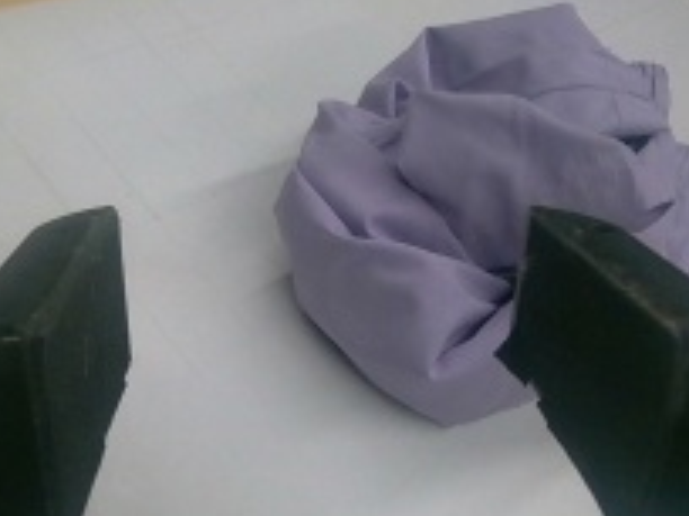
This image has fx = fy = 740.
the cloth at (481, 210)–pixel (103, 123) distance ... 18.3 centimeters
pixel (103, 123)-the cloth at (481, 210) closer to camera ... The cloth at (481, 210)
deeper object, pixel (396, 75) vs pixel (349, 470) ... Pixel (396, 75)
